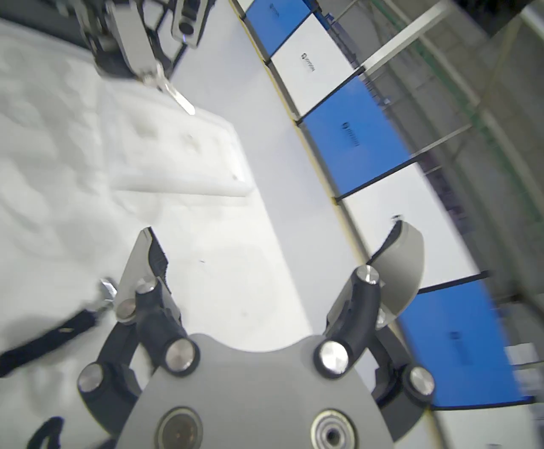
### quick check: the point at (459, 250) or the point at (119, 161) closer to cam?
The point at (119, 161) is closest.

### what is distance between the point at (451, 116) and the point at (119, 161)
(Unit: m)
roughly 4.60 m

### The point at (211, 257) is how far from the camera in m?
Roughly 0.38 m from the viewpoint.

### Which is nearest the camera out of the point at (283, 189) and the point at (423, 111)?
The point at (283, 189) is closest.

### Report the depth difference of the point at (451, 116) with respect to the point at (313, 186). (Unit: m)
0.41 m, approximately.

